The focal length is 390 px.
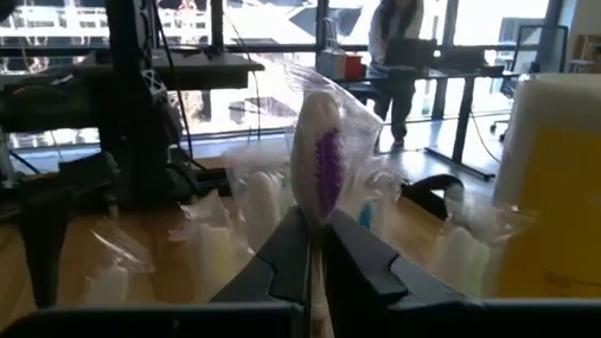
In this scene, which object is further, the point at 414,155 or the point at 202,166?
the point at 414,155

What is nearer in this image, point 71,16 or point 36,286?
point 36,286

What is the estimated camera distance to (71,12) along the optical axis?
9.121ft

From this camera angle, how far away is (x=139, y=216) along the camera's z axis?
1.651ft

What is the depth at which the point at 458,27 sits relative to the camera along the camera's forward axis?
3.95 meters

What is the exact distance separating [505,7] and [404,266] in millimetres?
4821

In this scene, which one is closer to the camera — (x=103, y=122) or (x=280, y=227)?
(x=280, y=227)

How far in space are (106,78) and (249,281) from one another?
0.93 meters

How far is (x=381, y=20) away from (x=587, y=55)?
7.999 feet

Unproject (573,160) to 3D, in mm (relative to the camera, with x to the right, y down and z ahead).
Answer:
(179, -6, 260)

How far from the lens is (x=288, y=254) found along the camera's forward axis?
75 mm

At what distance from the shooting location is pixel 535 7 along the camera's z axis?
4.13 meters

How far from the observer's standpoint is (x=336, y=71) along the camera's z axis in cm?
220.3

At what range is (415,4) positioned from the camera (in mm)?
2465

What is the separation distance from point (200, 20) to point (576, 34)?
3738 millimetres

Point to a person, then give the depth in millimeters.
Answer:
(400,12), 2479 millimeters

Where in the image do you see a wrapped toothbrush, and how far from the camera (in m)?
(319, 166), 0.092 m

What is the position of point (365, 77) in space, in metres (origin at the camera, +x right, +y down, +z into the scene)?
(0.394, -0.557, 2.342)

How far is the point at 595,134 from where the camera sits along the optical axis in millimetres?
249
